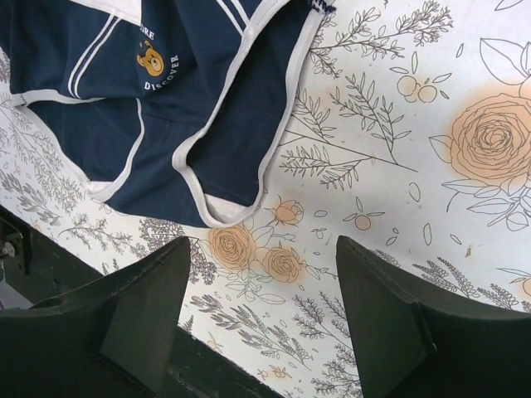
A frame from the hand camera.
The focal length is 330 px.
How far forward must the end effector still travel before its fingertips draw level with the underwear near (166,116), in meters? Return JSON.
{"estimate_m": 0.106}

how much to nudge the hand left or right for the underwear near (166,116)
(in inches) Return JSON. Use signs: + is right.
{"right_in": -2.6}

